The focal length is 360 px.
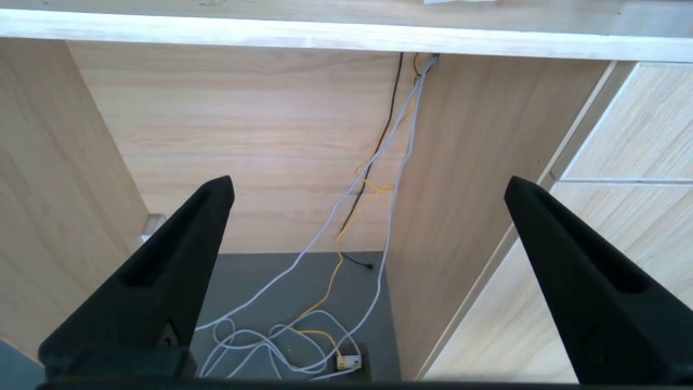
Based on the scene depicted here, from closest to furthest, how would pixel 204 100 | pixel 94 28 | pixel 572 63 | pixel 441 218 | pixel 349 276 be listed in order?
1. pixel 94 28
2. pixel 572 63
3. pixel 441 218
4. pixel 204 100
5. pixel 349 276

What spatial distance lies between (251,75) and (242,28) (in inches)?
21.16

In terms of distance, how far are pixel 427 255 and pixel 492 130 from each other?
0.352 m

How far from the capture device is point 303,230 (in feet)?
3.741

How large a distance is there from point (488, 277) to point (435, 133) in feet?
1.047

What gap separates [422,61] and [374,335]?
0.758 m

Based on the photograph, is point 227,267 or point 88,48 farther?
point 227,267

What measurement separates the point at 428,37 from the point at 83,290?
85.2 cm

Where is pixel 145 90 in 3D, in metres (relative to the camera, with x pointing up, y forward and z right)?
(0.253, 0.773, -0.435)

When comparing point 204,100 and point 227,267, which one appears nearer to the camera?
point 204,100

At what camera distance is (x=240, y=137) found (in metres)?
0.874

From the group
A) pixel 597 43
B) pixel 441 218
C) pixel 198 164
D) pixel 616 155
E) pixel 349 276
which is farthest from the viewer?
pixel 349 276

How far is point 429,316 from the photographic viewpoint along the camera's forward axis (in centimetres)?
76.3

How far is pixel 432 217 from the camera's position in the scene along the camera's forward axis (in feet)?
2.420

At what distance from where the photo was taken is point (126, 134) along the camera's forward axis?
849 mm

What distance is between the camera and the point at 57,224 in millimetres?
679

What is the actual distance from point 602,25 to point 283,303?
3.329 feet

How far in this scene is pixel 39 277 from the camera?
0.644 metres

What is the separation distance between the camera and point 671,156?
400 mm

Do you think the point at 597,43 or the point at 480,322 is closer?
the point at 597,43

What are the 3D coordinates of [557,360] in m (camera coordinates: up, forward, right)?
(-0.320, 0.745, 0.443)

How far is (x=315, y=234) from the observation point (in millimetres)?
1156

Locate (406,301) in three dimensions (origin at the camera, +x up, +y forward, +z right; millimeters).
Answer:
(-251, 940, 161)
